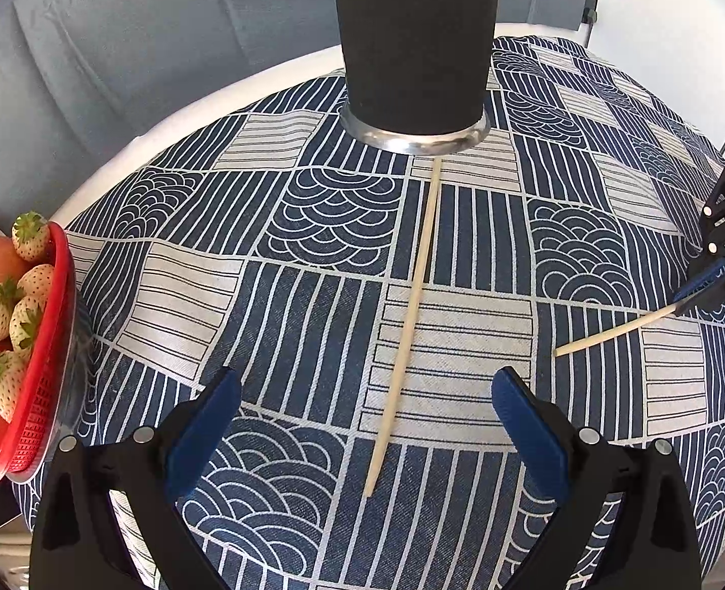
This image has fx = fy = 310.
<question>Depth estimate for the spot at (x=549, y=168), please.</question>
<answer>~7.1 inches</answer>
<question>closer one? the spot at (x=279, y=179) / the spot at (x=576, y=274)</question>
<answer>The spot at (x=576, y=274)</answer>
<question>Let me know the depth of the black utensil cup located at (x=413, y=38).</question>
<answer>~4.9 inches</answer>
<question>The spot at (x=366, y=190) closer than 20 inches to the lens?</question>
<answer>Yes</answer>
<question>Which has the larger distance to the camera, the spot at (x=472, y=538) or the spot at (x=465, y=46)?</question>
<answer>The spot at (x=465, y=46)</answer>
